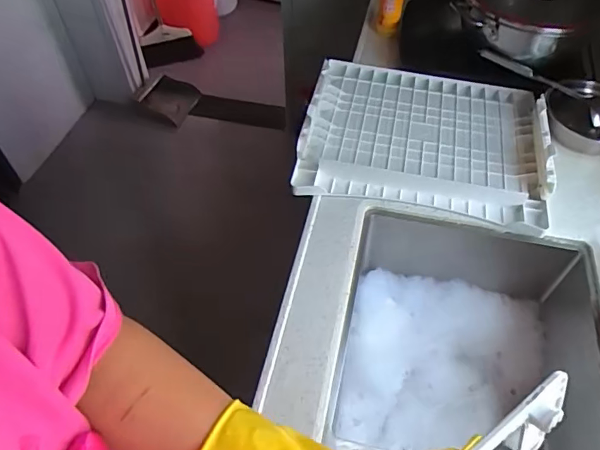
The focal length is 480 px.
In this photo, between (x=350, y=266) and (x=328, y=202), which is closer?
(x=350, y=266)

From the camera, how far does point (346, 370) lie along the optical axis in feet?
2.683

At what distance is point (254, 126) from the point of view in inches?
79.73

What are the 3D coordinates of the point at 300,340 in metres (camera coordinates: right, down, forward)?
(0.001, 0.160, 0.663)

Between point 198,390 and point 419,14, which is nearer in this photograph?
point 198,390

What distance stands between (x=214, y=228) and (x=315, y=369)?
6.239 ft

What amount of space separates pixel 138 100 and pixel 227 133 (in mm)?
377

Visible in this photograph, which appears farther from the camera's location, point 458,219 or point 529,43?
point 529,43

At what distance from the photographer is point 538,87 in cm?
91.5

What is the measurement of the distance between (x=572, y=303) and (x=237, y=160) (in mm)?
1607

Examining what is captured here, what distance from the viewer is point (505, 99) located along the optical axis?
93.9 cm

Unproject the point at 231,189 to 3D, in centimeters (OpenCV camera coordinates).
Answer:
(-32.6, -17.0, 230.7)

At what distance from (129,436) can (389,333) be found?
58.5cm

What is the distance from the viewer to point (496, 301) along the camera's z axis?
880 mm

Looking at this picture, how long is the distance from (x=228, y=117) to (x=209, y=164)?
0.249 meters

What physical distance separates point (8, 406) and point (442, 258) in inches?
28.57

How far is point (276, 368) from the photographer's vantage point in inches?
25.11

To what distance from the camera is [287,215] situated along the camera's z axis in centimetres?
238.7

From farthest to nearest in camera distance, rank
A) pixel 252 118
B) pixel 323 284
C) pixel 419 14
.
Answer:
pixel 252 118, pixel 419 14, pixel 323 284

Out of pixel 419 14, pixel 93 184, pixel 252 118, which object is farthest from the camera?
pixel 93 184

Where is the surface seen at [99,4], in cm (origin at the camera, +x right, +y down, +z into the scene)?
(-71.3, -79.0, 176.2)

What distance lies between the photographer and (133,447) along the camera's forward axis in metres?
0.337

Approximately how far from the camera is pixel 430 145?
2.823ft
